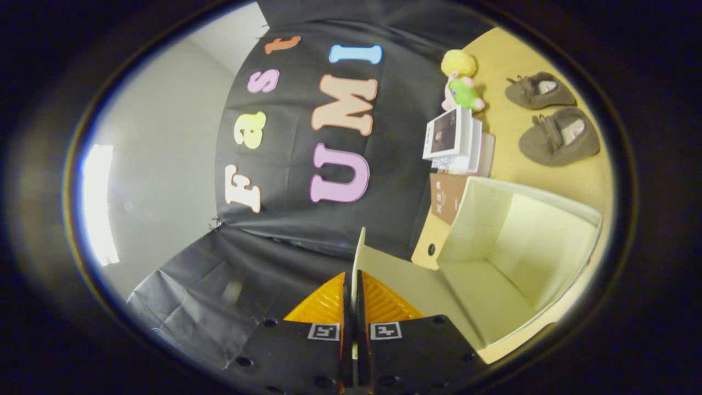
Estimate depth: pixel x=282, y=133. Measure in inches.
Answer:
Approx. 33.0 in.
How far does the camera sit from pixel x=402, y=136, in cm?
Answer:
Approx. 82.5 cm.
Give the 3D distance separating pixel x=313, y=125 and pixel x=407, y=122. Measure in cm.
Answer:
Approx. 47.7 cm.
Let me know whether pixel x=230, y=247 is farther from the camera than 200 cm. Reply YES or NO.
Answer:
NO.
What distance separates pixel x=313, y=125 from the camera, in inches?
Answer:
Approx. 32.3 in.
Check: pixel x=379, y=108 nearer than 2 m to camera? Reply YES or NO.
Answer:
YES.
